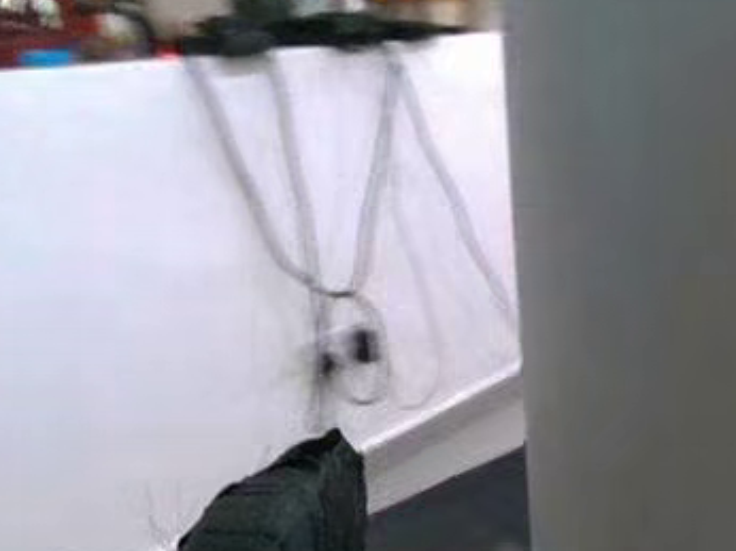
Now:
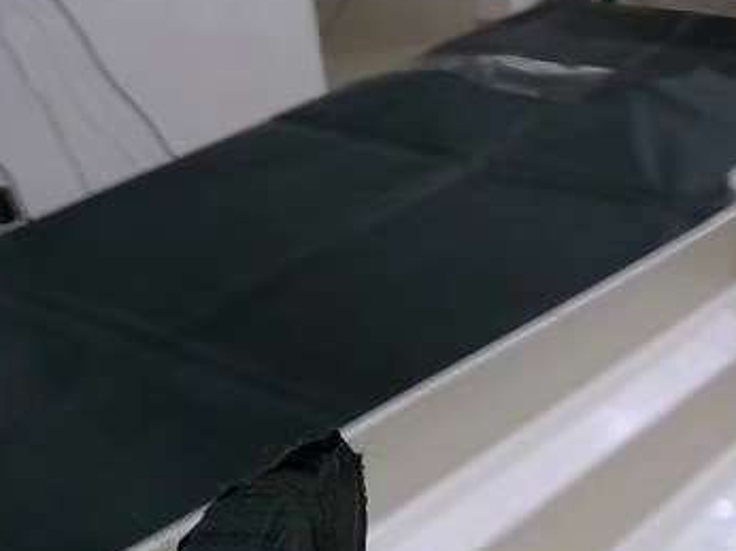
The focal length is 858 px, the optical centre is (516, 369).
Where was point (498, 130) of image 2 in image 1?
out of view
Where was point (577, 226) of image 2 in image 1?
out of view
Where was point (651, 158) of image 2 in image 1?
out of view
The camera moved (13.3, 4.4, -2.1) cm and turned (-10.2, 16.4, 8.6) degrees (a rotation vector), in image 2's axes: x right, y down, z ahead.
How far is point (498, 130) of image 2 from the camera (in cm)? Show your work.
Match in image 1: out of view, so can't triangulate
Depth ≈ 48.3 cm
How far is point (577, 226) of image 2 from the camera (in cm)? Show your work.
Match in image 1: out of view, so can't triangulate
Depth ≈ 37.5 cm
